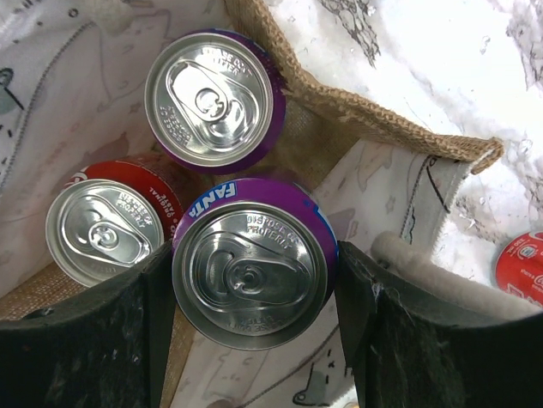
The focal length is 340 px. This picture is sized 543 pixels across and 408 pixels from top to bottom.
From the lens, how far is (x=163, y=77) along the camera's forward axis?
139mm

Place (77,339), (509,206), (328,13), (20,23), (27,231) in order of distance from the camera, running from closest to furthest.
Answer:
(77,339) → (20,23) → (27,231) → (328,13) → (509,206)

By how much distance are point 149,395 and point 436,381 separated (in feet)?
0.265

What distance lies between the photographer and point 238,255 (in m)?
0.114

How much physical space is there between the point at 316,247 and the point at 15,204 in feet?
0.446

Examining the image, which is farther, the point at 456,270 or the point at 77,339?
the point at 456,270

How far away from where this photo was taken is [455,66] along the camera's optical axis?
24.7cm

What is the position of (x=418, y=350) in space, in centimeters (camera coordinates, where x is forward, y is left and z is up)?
(6.3, -2.8, -2.8)

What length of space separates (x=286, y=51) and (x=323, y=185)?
6.14 inches

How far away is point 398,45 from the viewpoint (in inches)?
9.57

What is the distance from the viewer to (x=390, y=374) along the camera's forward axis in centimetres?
7.7

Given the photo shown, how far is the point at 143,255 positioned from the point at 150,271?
55mm

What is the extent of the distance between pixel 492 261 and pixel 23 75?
1.100ft

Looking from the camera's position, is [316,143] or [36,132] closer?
[36,132]

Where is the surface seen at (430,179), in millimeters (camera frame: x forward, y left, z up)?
(119, -56, 9)

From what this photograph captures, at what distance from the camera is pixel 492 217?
275 millimetres

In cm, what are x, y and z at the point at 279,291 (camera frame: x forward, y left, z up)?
(11.7, -0.3, -3.0)

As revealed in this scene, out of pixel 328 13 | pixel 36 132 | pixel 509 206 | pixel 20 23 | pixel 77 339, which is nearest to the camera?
pixel 77 339

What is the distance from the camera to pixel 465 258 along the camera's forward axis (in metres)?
0.283

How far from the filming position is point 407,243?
0.384 feet

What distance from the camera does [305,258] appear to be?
0.380 ft

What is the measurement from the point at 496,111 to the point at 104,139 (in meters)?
0.278

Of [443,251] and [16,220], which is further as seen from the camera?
[443,251]
